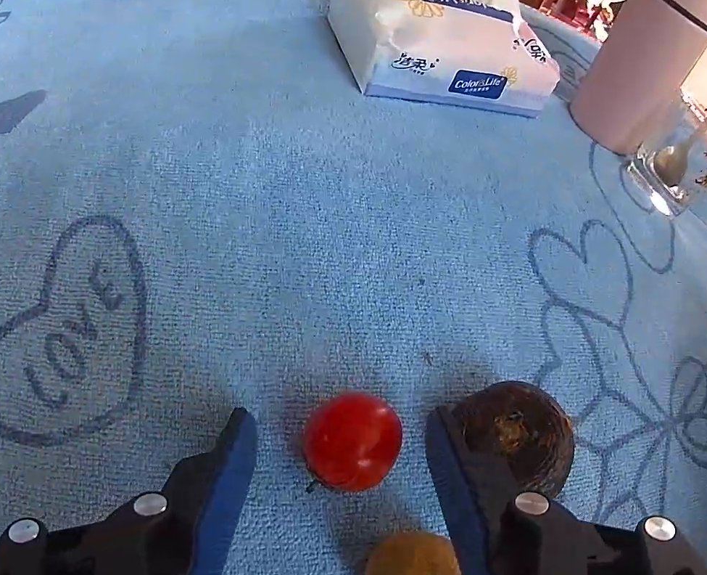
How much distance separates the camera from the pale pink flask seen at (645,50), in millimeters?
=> around 214 mm
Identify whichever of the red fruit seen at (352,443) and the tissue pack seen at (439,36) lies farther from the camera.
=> the tissue pack
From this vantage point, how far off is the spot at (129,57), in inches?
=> around 7.4 in
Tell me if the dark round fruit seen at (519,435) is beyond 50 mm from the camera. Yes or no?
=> yes
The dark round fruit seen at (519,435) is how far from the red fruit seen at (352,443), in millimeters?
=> around 50 mm
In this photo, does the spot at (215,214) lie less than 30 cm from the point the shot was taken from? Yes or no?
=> yes
